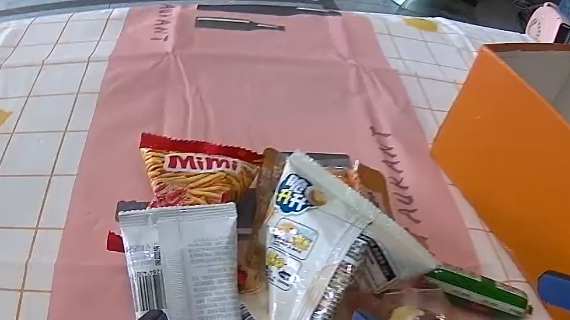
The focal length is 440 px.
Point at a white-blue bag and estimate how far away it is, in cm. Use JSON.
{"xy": [305, 256], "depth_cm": 21.9}
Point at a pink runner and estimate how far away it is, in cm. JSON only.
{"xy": [258, 81], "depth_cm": 38.2}
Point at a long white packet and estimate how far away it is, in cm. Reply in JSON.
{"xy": [194, 289], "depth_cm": 21.5}
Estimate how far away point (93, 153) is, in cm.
30.9
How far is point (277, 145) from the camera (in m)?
0.335
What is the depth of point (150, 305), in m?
0.209
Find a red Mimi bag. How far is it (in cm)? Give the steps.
Location: (199, 172)
Endpoints: (145, 169), (252, 184)
Apparent span = sqrt((252 - 145)**2 + (184 - 169)**2) = 108 px
True span ~ 6.5 cm
Distance from the camera = focal length * true span / apparent span = 440 * 6.5 / 108 = 26.5 cm
